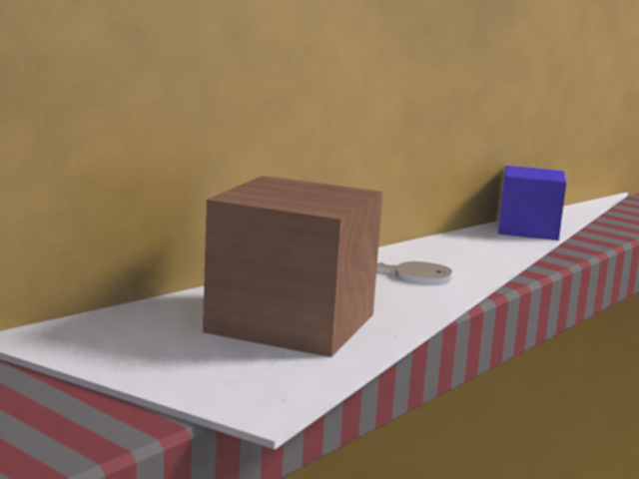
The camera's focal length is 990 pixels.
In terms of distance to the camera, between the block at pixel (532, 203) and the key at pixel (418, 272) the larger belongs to the block.
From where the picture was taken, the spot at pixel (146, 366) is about 27 cm away.
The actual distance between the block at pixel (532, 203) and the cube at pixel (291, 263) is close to 18 cm.
